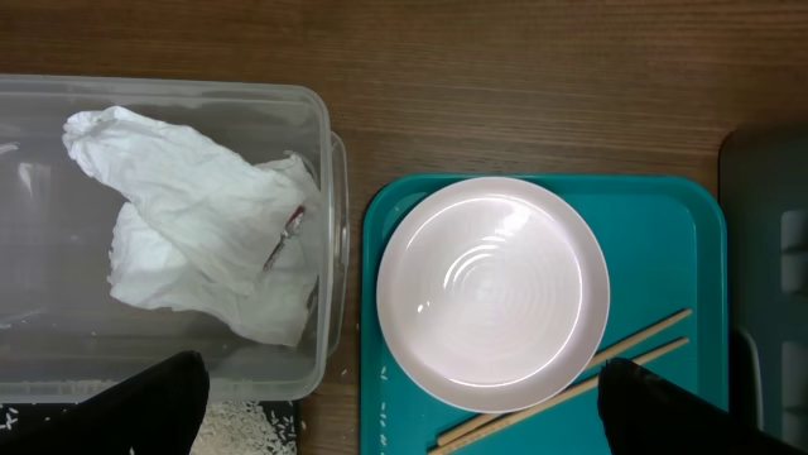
The stained napkin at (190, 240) sideways from the fingers: how far?
(A) right 6 inches (B) left 6 inches
(B) left 6 inches

How far must the end effector move forward until its tips are level with the stained napkin?
(A) 10 inches (B) 7 inches
(B) 7 inches

